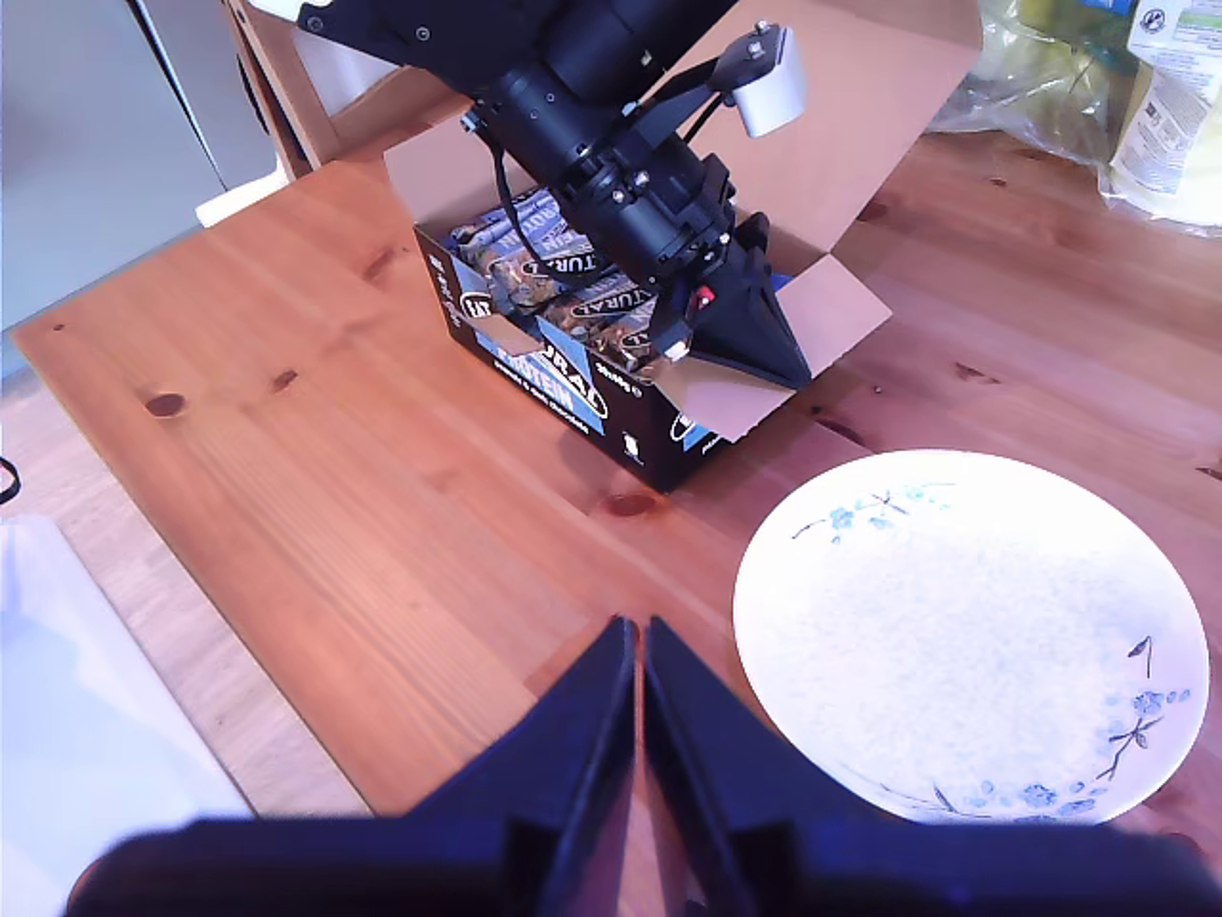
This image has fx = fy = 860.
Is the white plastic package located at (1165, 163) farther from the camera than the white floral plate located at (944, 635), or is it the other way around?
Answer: The white plastic package.
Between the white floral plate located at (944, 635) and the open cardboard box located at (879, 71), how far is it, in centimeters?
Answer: Roughly 31.8 centimetres.
